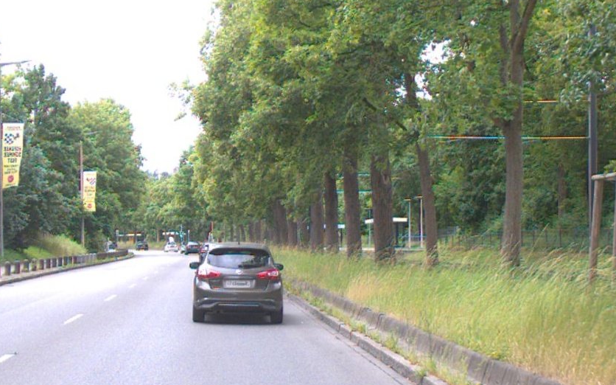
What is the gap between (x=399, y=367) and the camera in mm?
15052

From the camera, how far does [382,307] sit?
828 inches

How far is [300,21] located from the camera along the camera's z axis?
1103 inches

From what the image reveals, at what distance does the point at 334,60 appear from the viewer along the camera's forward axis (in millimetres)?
25508

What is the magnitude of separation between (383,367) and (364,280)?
12.0 meters

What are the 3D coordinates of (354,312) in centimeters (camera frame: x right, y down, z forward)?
(90, 223, 2334)

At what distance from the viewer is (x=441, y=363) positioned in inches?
524

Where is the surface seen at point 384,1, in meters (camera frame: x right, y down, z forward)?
(1.55, -3.72, 24.72)

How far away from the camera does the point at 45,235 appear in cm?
7864

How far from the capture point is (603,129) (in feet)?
191

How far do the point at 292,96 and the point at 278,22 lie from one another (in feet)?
11.1

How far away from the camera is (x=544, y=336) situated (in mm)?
10885

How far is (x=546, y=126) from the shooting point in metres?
59.9

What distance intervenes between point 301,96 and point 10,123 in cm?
4427

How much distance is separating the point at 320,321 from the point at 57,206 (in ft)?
185

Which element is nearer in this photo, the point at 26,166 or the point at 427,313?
the point at 427,313

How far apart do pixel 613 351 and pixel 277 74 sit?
20.4m

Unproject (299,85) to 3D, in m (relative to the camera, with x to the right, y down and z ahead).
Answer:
(-0.20, -2.37, 27.94)

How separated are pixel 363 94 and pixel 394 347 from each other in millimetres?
12204
